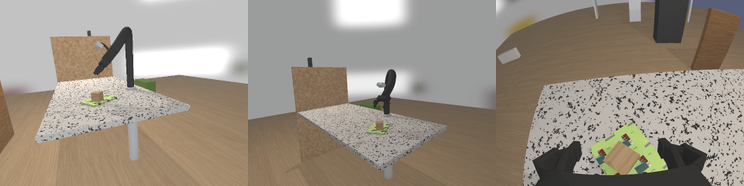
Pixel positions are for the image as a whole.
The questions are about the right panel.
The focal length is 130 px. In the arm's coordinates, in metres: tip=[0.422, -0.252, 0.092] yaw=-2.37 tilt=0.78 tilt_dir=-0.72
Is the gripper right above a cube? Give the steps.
Cube: at (621, 158)
Spot straight below the gripper: (624, 159)
Gap right in the image: about -0.005 m
Gap up in the image: about 0.002 m
Image right, in the arm's axes = (cos(yaw), sin(yaw)) = (cos(-2.37), sin(-2.37)) = (-0.717, -0.697)
Image up, in the arm's axes = (-sin(yaw), cos(yaw)) = (0.697, -0.717)
Move = gap right * image right + gap up * image up = -0.005 * (-0.717, -0.697) + 0.002 * (0.697, -0.717) = (0.005, 0.002) m
New position = tip + move = (0.422, -0.252) + (0.005, 0.002) = (0.427, -0.250) m
Length of the move = sqrt(0.005^2 + 0.002^2) = 0.005 m
Lined up (within 0.02 m)? 0.005 < 0.02, so yes
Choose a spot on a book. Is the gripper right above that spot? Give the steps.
Book: at (635, 142)
Spot straight below the gripper: (624, 159)
Gap right in the image: about 0.028 m
Gap up in the image: about 0.047 m
Image right, in the arm's axes = (cos(yaw), sin(yaw)) = (cos(-2.37), sin(-2.37)) = (-0.717, -0.697)
Image up, in the arm's axes = (-sin(yaw), cos(yaw)) = (0.697, -0.717)
Move = gap right * image right + gap up * image up = 0.028 * (-0.717, -0.697) + 0.047 * (0.697, -0.717) = (0.013, -0.053) m
New position = tip + move = (0.422, -0.252) + (0.013, -0.053) = (0.435, -0.305) m
Length of the move = sqrt(0.013^2 + (-0.053)^2) = 0.055 m
Lined up (within 0.02 m)? 0.055 >= 0.02, so no
